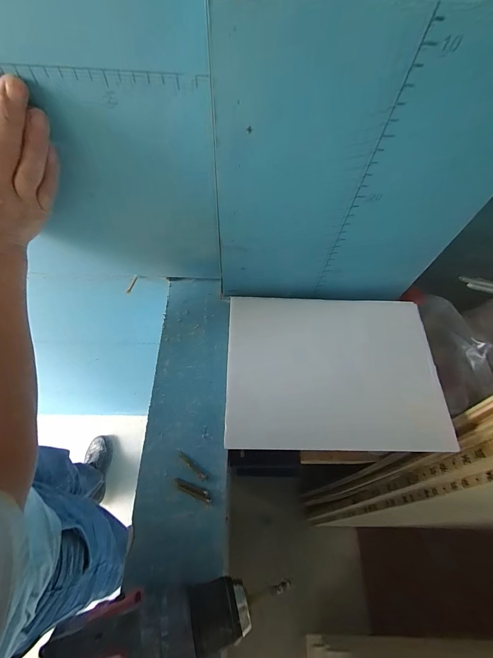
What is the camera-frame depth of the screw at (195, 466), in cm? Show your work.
Edges: (179, 452), (207, 479)
Real size across the view ≈ 4.0 cm
Size in the image = √((207 - 179)² + (479 - 452)²) = 39 px
Focal length ≈ 280 px
Distance from the camera = focal length · real size / size in the image = 280 · 4.0 / 39 = 28.7 cm
